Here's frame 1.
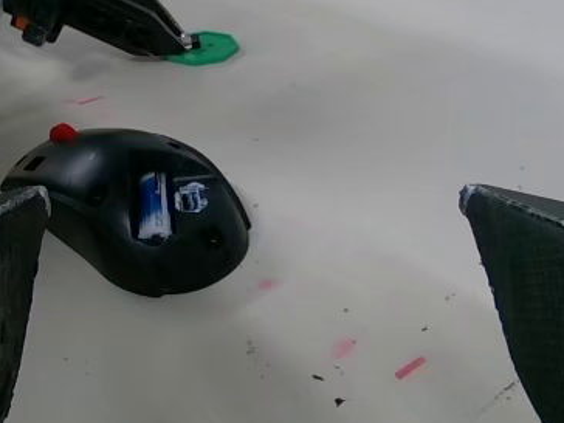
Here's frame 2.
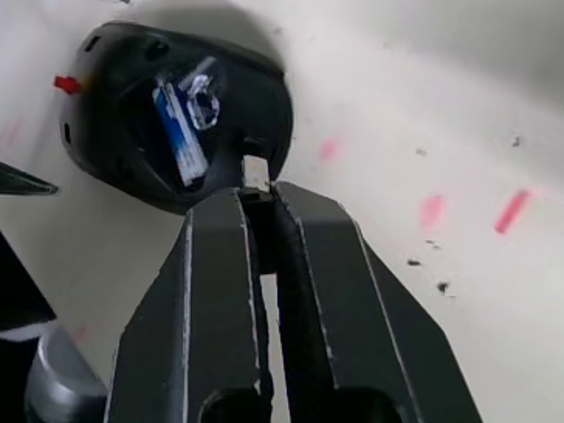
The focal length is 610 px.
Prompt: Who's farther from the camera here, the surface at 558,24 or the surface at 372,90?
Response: The surface at 372,90 is further.

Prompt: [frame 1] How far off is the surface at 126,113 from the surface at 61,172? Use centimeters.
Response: Approximately 9.3 centimeters.

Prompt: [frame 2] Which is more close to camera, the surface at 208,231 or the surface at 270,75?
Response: The surface at 208,231 is in front.

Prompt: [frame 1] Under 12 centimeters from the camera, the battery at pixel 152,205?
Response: no

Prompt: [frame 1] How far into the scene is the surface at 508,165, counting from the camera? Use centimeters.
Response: Roughly 27.3 centimeters from the viewpoint.

